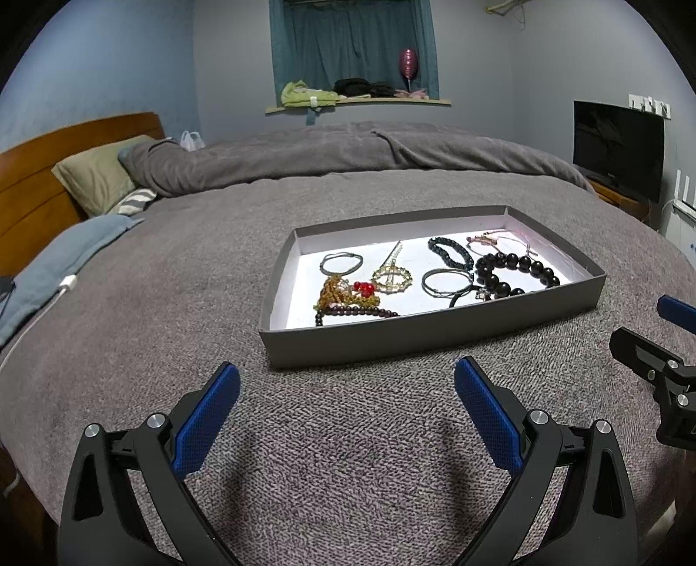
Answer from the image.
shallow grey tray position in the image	(x=435, y=333)
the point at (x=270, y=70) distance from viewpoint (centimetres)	166
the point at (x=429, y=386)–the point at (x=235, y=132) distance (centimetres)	254
